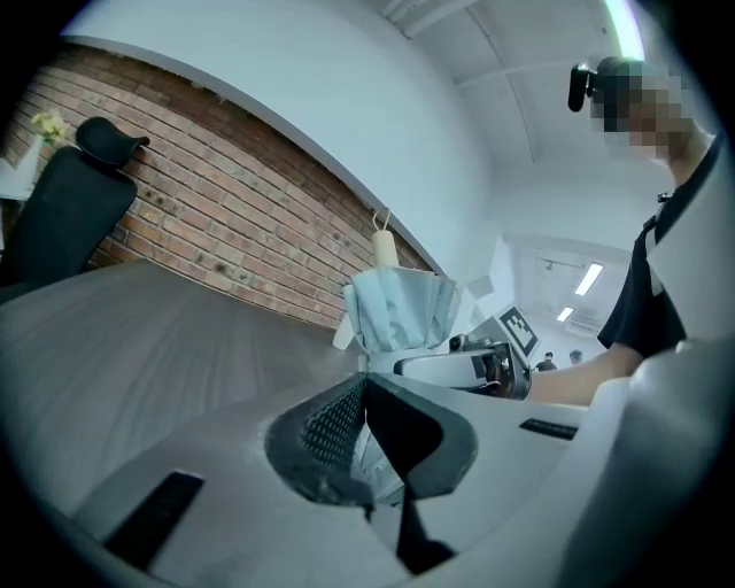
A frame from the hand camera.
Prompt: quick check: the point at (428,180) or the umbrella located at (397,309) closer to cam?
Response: the umbrella located at (397,309)

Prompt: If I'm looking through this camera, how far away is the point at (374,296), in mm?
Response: 149 millimetres

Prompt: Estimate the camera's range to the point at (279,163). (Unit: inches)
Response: 23.2 inches

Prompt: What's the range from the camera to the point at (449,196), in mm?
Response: 1109 millimetres

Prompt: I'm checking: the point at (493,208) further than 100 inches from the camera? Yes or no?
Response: no

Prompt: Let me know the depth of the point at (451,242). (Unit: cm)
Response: 124.2 centimetres

